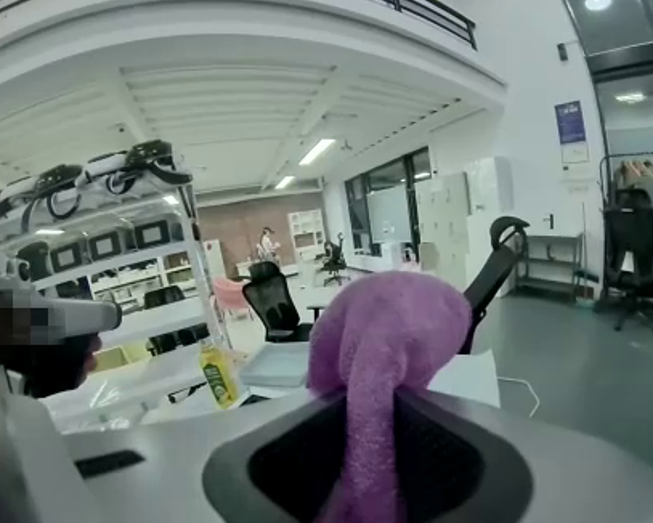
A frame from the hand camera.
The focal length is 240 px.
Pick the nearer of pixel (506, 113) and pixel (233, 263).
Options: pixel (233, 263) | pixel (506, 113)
pixel (506, 113)
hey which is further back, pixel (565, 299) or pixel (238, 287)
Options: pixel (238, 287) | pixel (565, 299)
pixel (238, 287)
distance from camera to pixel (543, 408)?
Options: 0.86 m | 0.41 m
0.86 m
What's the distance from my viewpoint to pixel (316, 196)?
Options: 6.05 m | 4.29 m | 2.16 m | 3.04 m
6.05 m
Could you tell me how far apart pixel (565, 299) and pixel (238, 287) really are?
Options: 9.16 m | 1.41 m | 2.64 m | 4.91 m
4.91 m
